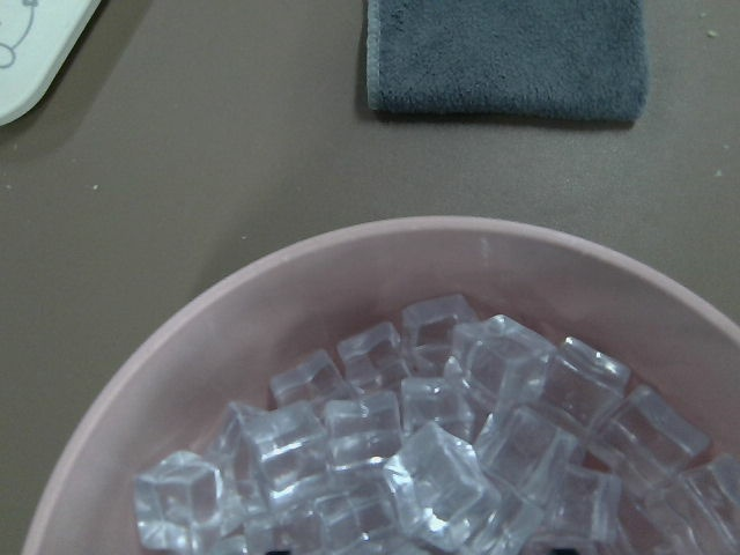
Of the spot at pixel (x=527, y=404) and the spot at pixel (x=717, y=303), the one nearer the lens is the spot at pixel (x=527, y=404).
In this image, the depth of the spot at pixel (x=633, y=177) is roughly 24 centimeters.
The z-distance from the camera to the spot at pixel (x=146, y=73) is 26 centimeters.
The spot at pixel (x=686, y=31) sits 25 centimeters from the camera.
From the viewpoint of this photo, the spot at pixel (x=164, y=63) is 26 centimeters away.
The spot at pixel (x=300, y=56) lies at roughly 26 centimeters from the camera.
